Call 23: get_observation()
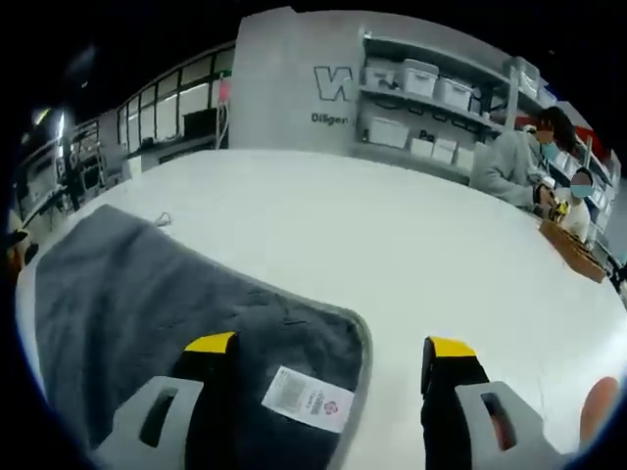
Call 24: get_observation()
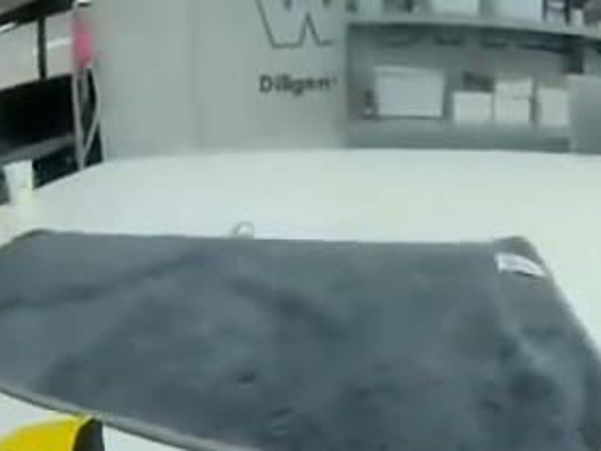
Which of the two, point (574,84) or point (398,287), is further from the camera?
point (574,84)
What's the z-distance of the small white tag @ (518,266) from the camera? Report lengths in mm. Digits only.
420
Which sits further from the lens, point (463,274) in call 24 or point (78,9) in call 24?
point (78,9) in call 24
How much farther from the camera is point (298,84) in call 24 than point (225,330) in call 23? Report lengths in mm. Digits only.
2632
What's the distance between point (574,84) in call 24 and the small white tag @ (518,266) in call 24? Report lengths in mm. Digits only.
1332
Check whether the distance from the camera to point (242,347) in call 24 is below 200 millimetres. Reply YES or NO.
NO.
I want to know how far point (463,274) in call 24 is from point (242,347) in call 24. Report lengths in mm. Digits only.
223
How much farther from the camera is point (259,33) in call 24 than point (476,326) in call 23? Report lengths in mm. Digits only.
2530
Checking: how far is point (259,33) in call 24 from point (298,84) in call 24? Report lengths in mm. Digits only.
422
